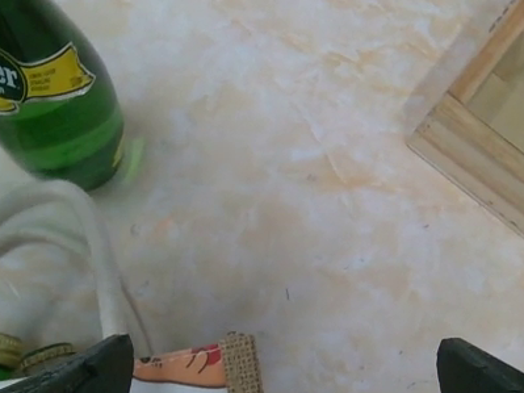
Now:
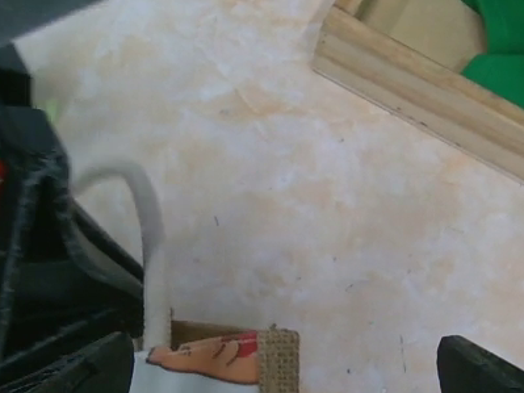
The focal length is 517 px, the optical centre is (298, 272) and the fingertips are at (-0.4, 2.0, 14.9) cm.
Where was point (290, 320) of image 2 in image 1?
out of view
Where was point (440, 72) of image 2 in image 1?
out of view
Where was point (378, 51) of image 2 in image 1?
[486, 150]
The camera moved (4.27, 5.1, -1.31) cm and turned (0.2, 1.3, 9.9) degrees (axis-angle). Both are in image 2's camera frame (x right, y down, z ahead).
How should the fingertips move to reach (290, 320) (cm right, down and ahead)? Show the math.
Same point in image 1: out of view, so can't triangulate
Depth ≈ 33.6 cm
Right of the camera = (x − centre x) × depth / focal length = (290 − 298) × 33.6 / 517 = -0.5 cm
Down from the camera = (y − centre y) × depth / focal length = (320 − 272) × 33.6 / 517 = 3.1 cm
Offset = (right, down, depth) − fingertips = (-0.5, 3.1, 33.6) − (-0.4, 2.0, 14.9) = (-0.1, 1.1, 18.7) cm
Between the fingers? no
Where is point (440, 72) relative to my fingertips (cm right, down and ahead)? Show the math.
Same point in image 1: out of view, so can't triangulate
Depth ≈ 34.0 cm
Right of the camera ≈ 9.5 cm
Down from the camera ≈ -13.2 cm
Offset = (right, down, depth) − fingertips = (9.5, -13.2, 34.0) − (-0.4, 2.0, 14.9) = (9.9, -15.2, 19.1) cm
Between the fingers? no
